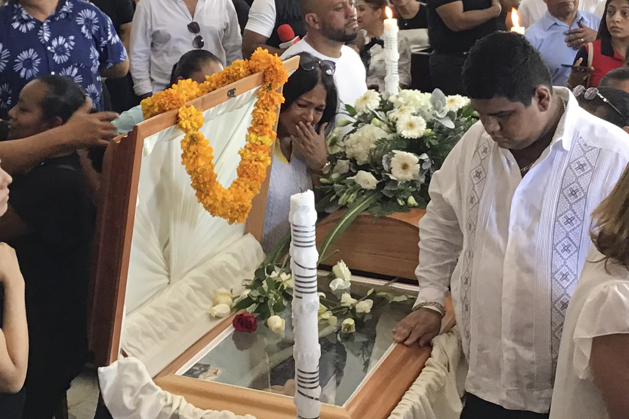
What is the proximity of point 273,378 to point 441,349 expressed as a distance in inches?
17.6

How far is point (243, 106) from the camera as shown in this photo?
9.28 feet

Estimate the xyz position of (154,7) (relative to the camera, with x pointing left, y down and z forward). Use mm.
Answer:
(829, -1048, 5268)

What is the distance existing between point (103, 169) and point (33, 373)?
98cm

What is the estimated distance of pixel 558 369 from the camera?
2.08 metres

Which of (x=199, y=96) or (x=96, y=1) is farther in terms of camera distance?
(x=96, y=1)

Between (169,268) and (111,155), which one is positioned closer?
(111,155)

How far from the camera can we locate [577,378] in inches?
78.8

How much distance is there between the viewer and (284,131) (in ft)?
10.7

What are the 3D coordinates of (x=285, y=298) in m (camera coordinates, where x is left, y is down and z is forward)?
(0.08, 0.25, 2.88)

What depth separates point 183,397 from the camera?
2.40 meters

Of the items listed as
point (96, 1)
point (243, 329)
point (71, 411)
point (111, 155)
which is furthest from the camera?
point (96, 1)

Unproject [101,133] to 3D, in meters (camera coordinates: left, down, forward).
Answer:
(0.56, -0.20, 2.69)

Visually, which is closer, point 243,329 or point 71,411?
point 243,329

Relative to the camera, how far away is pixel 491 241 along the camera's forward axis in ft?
7.93

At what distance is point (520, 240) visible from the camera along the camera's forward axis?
2.37m

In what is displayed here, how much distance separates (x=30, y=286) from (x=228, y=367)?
2.56 ft

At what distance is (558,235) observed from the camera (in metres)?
2.35

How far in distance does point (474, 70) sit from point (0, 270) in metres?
1.17

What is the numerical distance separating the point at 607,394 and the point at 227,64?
3.97 meters

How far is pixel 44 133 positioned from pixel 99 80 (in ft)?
4.78

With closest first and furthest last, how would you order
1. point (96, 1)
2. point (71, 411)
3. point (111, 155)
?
point (111, 155), point (71, 411), point (96, 1)

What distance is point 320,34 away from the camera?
4.09m
